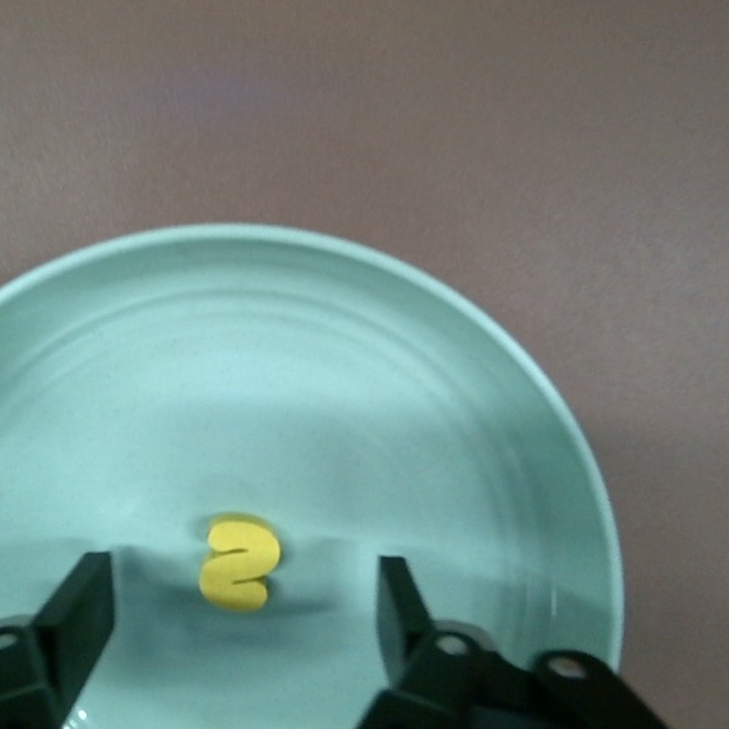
Right now, the green plate seen at (164, 380) is 6.1 cm from the gripper tips.
